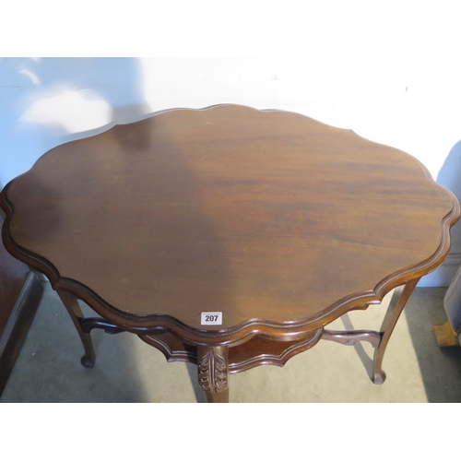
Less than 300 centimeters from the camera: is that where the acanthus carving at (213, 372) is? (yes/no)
yes
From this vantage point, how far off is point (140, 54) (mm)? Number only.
1466
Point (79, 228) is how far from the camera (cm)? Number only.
127.9
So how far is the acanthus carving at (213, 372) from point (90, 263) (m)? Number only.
0.294
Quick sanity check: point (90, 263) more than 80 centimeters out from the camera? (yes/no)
yes
